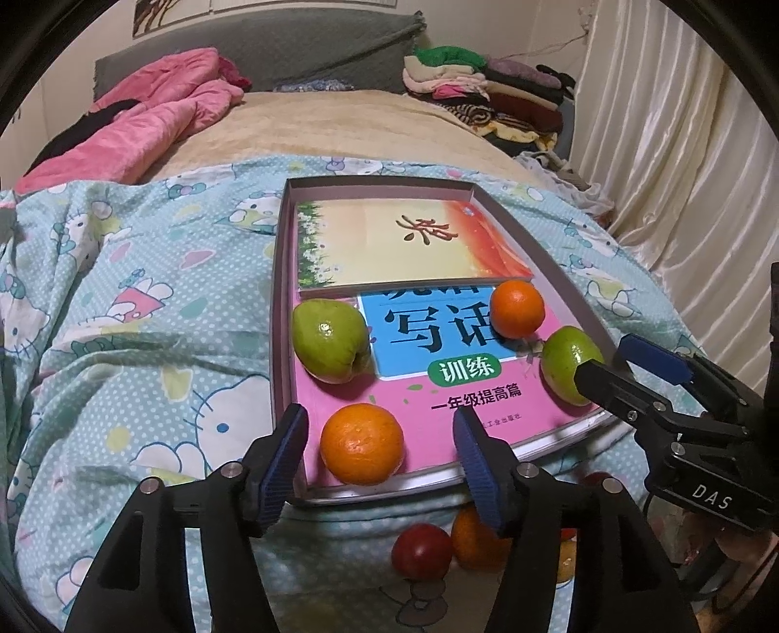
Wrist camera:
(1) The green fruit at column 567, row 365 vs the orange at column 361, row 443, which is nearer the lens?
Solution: That's the orange.
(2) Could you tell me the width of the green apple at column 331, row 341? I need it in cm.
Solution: 4.0 centimeters
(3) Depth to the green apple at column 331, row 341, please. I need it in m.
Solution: I'd say 0.145 meters.
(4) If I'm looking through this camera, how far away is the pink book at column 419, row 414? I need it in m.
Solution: Close to 0.160 meters.
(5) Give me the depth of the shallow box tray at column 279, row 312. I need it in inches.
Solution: 6.7 inches.
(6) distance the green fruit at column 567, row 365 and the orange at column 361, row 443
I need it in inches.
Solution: That's roughly 5.1 inches.
